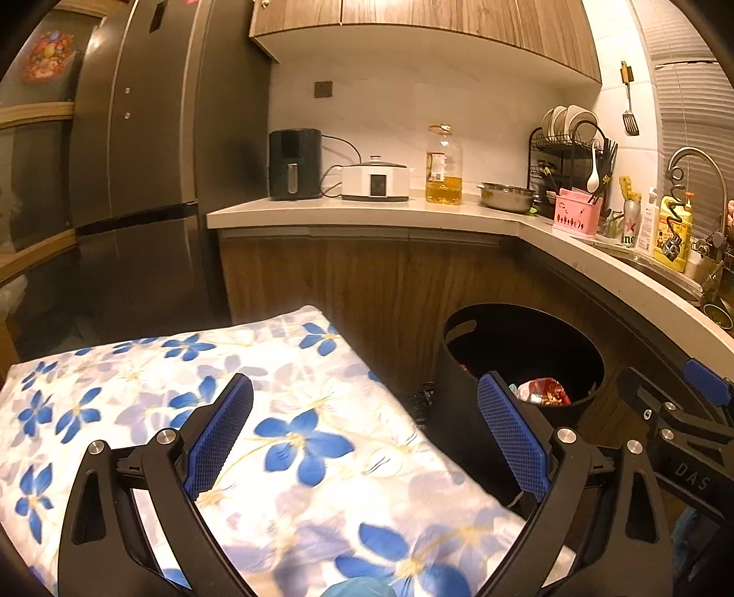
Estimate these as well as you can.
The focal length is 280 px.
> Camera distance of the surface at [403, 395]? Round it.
roughly 106 cm
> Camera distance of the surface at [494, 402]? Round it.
roughly 9 cm
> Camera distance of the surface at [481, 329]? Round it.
roughly 42 cm
